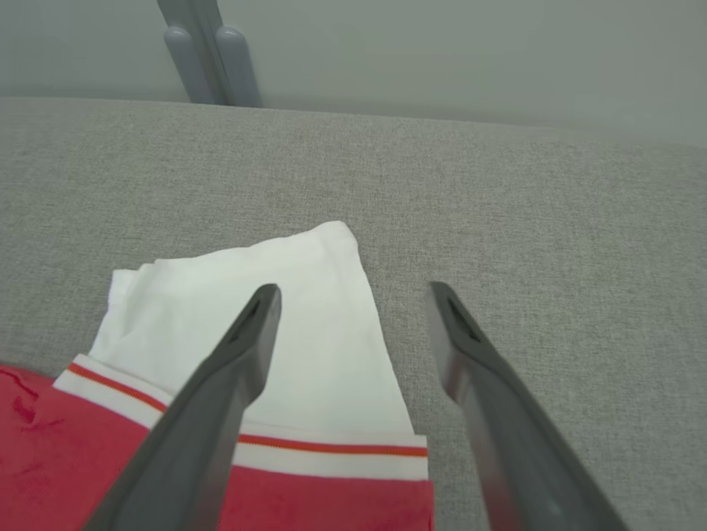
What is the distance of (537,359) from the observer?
18.9 centimetres

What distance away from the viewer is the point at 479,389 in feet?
0.24

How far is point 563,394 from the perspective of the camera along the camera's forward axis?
0.600 ft

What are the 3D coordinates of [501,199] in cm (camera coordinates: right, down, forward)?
(9.3, -4.1, 23.1)

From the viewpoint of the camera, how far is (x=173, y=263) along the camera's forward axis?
0.624 feet

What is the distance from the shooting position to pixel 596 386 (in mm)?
186

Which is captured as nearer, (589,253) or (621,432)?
(621,432)

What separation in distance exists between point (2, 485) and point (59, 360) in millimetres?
55

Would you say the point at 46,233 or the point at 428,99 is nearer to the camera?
the point at 46,233

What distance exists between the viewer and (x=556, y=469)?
58mm

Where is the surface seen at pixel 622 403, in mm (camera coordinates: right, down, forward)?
(135, 69, 184)

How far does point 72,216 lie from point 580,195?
31.3 cm

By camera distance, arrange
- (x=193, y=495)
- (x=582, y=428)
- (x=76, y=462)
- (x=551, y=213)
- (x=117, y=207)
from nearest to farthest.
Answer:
(x=193, y=495) < (x=76, y=462) < (x=582, y=428) < (x=117, y=207) < (x=551, y=213)

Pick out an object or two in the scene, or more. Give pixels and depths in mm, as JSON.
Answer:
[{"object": "white sleeve", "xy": [324, 331], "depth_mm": 181}]

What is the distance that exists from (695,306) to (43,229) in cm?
37.7

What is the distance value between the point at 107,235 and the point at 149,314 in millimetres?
59

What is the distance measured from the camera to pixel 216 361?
7.6 cm

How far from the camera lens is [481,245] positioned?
0.21 m
